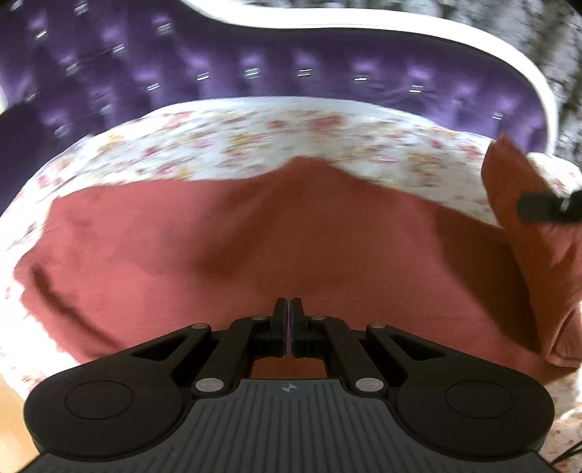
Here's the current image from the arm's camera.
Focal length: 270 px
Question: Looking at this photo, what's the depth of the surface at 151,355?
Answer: About 0.072 m.

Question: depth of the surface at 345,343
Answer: About 0.081 m.

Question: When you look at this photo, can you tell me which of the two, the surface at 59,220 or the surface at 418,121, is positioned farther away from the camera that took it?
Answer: The surface at 418,121.

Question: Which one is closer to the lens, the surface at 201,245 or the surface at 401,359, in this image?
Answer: The surface at 401,359.

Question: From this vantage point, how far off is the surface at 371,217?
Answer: About 0.242 m.

